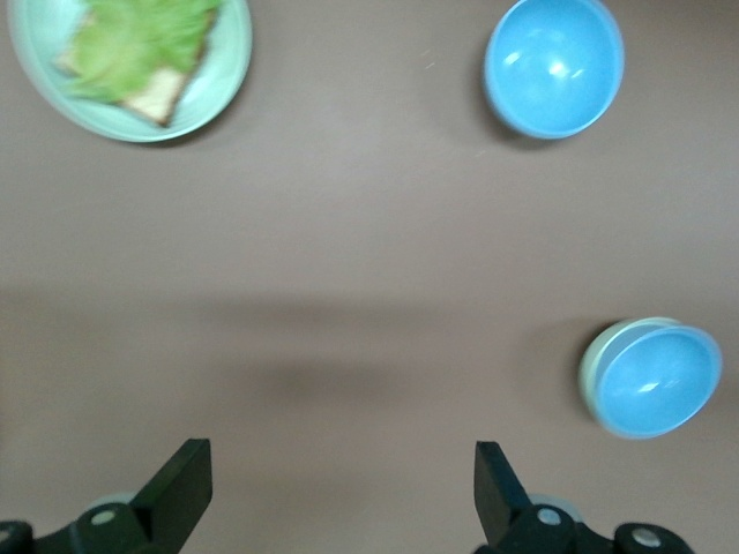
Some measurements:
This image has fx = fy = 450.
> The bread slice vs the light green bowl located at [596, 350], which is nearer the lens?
bread slice
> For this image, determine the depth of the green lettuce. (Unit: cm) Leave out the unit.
40.1
